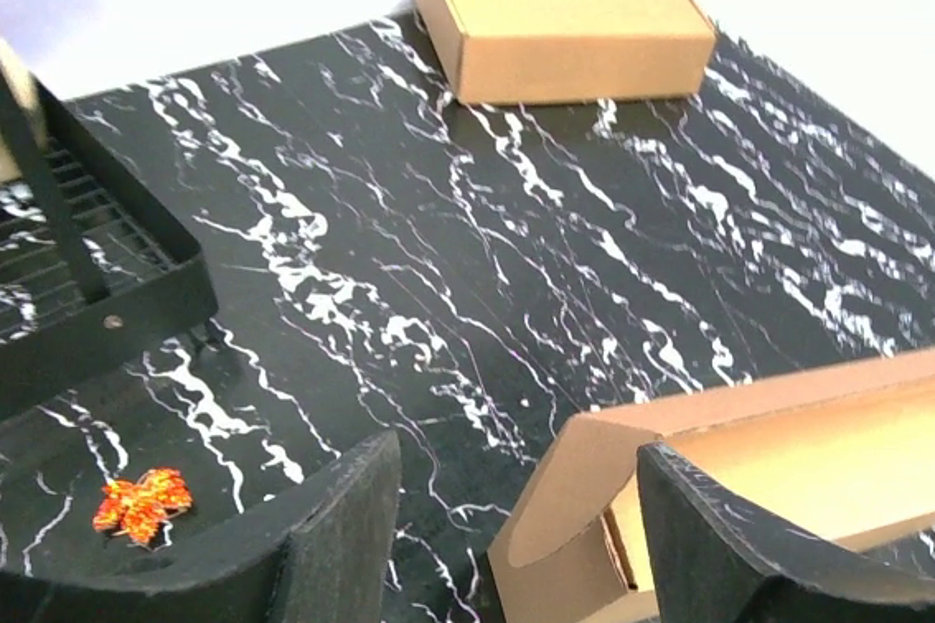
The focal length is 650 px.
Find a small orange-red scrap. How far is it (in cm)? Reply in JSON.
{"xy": [134, 508], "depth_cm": 33.8}
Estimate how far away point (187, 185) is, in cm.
47.3
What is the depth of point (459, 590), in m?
0.36
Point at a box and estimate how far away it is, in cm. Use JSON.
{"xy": [540, 37], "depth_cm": 55.6}
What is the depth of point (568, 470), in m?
0.20
